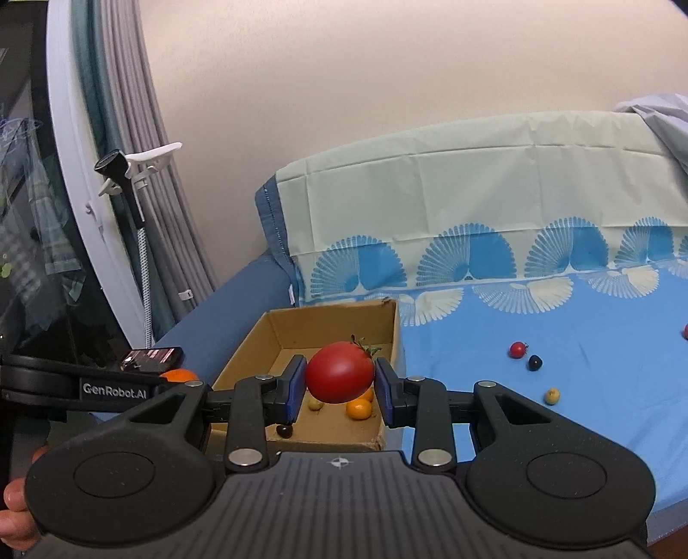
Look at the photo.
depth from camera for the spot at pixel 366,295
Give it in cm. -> 89.4
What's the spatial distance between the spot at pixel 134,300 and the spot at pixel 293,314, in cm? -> 87.8
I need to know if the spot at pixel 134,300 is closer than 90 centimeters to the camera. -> no
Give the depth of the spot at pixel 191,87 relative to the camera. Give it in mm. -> 966
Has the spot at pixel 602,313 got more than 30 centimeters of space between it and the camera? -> yes
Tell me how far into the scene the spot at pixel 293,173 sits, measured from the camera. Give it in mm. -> 877
